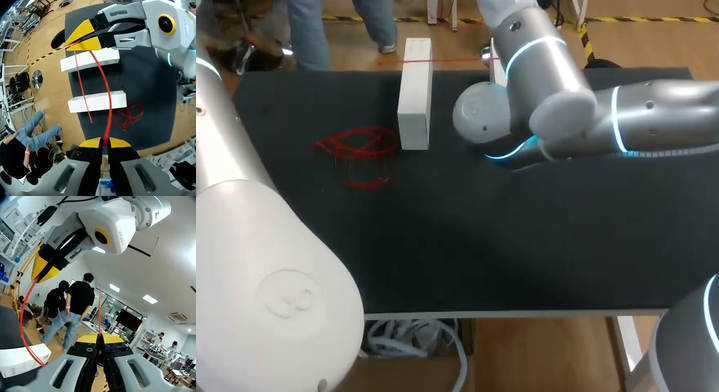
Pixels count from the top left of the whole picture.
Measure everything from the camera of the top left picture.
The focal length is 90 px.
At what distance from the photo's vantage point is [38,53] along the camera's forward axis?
1305mm

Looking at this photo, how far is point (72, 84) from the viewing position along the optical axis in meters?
0.509

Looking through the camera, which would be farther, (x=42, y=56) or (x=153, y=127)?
(x=42, y=56)

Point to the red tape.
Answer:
(109,118)

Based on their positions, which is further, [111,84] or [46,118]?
[46,118]

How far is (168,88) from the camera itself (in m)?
0.414

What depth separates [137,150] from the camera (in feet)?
1.788

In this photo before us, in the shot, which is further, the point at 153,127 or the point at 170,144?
the point at 170,144

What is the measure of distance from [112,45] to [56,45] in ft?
2.682

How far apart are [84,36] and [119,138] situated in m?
0.599

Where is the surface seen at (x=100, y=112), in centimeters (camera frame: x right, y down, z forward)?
(1.3, 8.5, 51.7)

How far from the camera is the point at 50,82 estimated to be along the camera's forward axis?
4.553ft

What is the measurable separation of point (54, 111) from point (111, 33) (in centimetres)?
167.8

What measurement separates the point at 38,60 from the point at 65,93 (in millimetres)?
954

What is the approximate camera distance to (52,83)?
1.386 m

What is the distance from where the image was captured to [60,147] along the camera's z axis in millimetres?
1709

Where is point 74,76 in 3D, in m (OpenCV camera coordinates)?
(-0.145, -0.131, 0.496)

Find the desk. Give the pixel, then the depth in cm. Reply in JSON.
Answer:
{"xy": [149, 81], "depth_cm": 43.2}

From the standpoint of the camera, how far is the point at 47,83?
140.4cm
